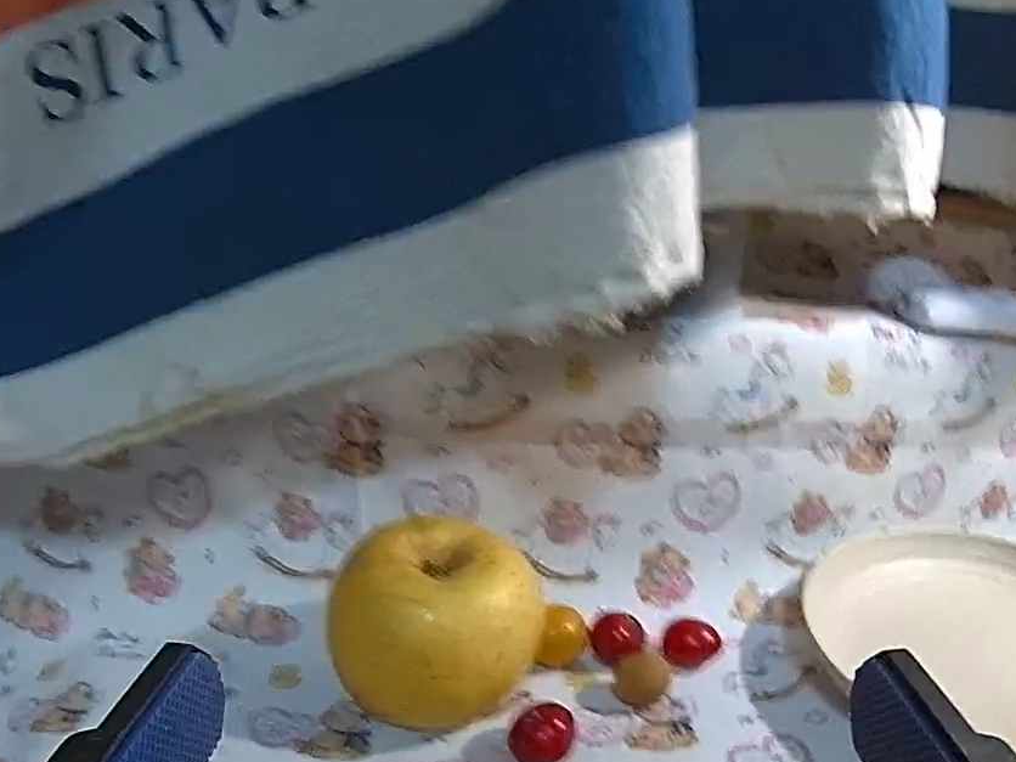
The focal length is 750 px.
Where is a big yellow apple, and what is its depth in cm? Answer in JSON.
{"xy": [436, 608], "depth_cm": 26.0}
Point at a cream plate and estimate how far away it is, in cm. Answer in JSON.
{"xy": [1010, 630], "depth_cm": 32.3}
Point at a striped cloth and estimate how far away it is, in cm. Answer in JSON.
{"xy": [125, 32], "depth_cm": 23.3}
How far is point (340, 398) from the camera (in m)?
0.333
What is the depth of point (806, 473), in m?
0.368
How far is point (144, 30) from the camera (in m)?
0.237
